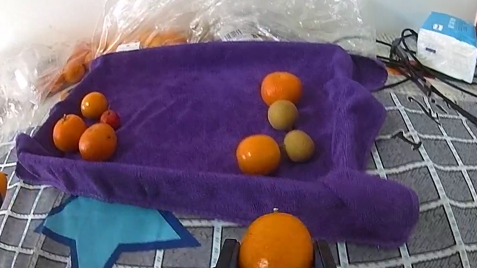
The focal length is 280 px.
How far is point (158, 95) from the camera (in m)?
0.304
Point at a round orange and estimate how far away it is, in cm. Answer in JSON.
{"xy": [276, 247], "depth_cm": 10.5}
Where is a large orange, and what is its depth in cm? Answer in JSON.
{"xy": [279, 84], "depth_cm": 25.4}
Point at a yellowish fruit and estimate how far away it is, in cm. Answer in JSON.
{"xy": [299, 146], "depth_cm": 21.5}
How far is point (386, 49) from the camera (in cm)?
37.0
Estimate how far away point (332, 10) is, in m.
0.348
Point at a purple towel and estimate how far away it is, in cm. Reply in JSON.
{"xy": [187, 103], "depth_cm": 28.6}
